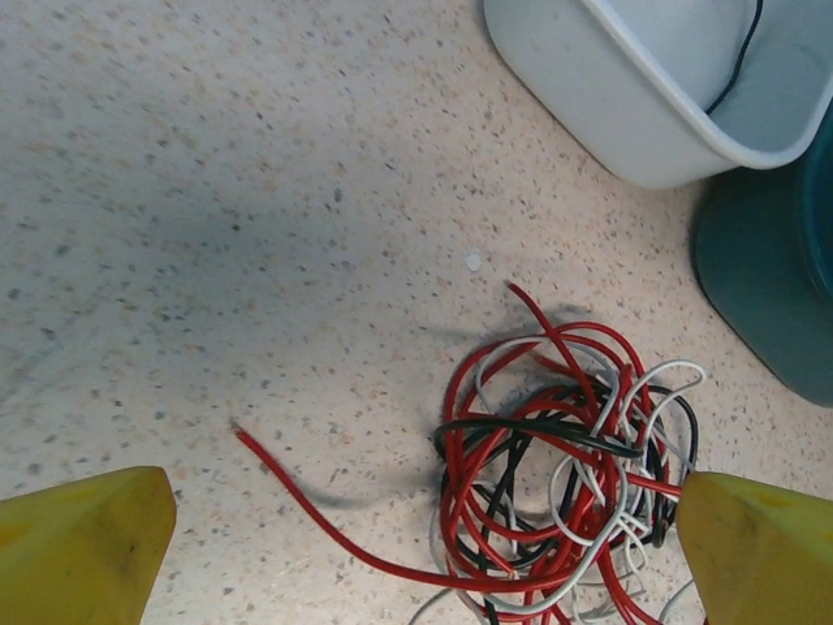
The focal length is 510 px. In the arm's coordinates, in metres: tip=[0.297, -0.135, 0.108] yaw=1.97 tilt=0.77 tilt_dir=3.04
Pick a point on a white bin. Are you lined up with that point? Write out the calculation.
White bin: pixel (629, 72)
Spot straight below the gripper: (310, 452)
Error right in the picture ≈ 0.104 m
Error up in the picture ≈ 0.143 m
Picture right, in the arm's axes = (cos(yaw), sin(yaw)) = (cos(1.97), sin(1.97)) = (-0.389, 0.921)
Picture up, in the arm's axes = (-sin(yaw), cos(yaw)) = (-0.921, -0.389)
Move = error right * picture right + error up * picture up = 0.104 * (-0.389, 0.921) + 0.143 * (-0.921, -0.389) = (-0.172, 0.040) m
New position = tip + move = (0.297, -0.135) + (-0.172, 0.040) = (0.125, -0.095) m
Distance to move = sqrt((-0.172)^2 + 0.040^2) = 0.177 m
Lined up (within 0.02 m)? 0.177 >= 0.02, so no
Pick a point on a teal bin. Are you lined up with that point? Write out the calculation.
Teal bin: pixel (764, 222)
Spot straight below the gripper: (310, 452)
Error right in the picture ≈ 0.186 m
Error up in the picture ≈ 0.097 m
Picture right, in the arm's axes = (cos(yaw), sin(yaw)) = (cos(1.97), sin(1.97)) = (-0.389, 0.921)
Picture up, in the arm's axes = (-sin(yaw), cos(yaw)) = (-0.921, -0.389)
Move = error right * picture right + error up * picture up = 0.186 * (-0.389, 0.921) + 0.097 * (-0.921, -0.389) = (-0.162, 0.134) m
New position = tip + move = (0.297, -0.135) + (-0.162, 0.134) = (0.135, -0.001) m
Distance to move = sqrt((-0.162)^2 + 0.134^2) = 0.210 m
Lined up (within 0.02 m)? 0.210 >= 0.02, so no
